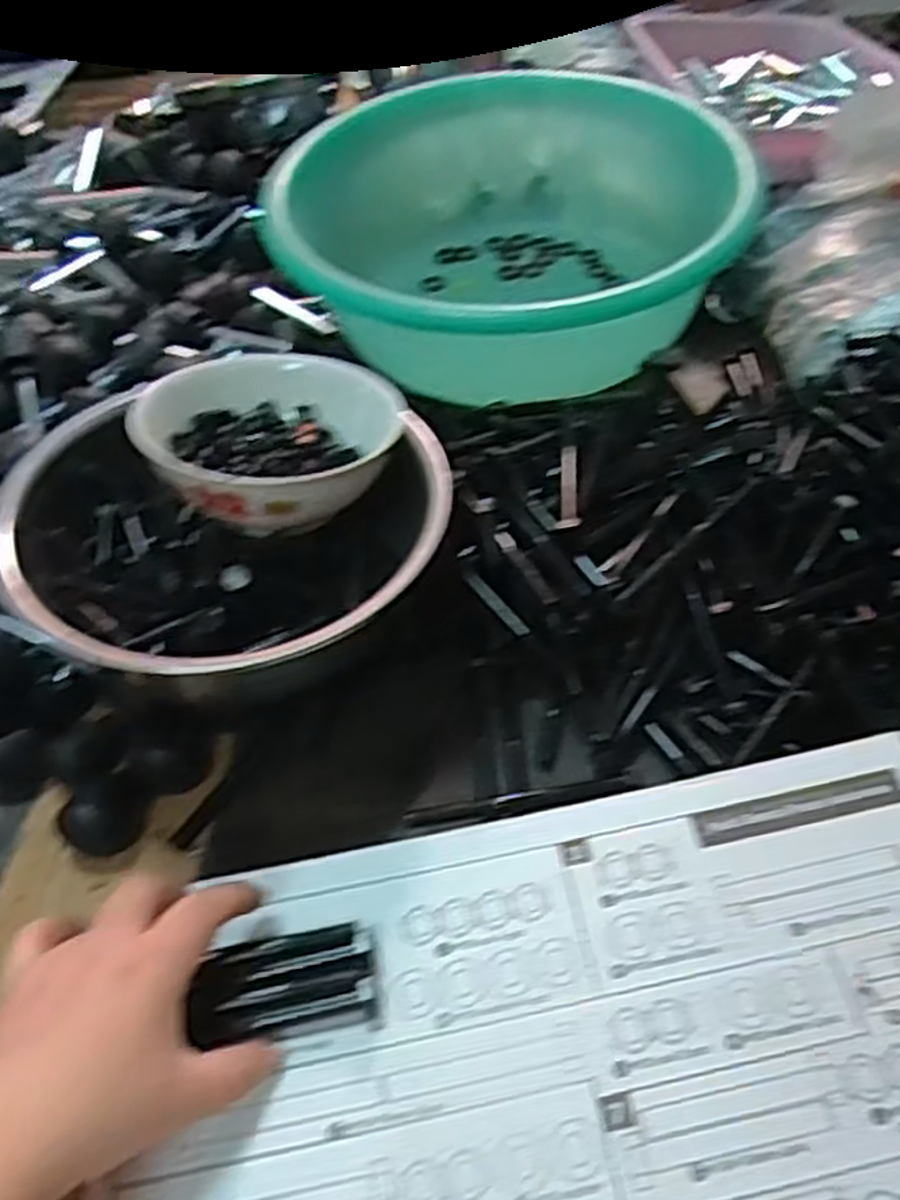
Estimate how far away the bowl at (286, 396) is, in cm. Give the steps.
Edge pixels: (124, 429), (405, 429)
Real size ≈ 14.5 cm
Size in the image = 405 - 124 = 281 px
Focal length ≈ 940 px
Distance from the camera = focal length · real size / size in the image = 940 · 14.5 / 281 = 48.5 cm
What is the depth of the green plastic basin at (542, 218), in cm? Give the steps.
Edge pixels: (256, 224), (758, 224)
Real size ≈ 40.6 cm
Size in the image = 758 - 256 = 502 px
Distance from the camera = focal length · real size / size in the image = 940 · 40.6 / 502 = 76.0 cm
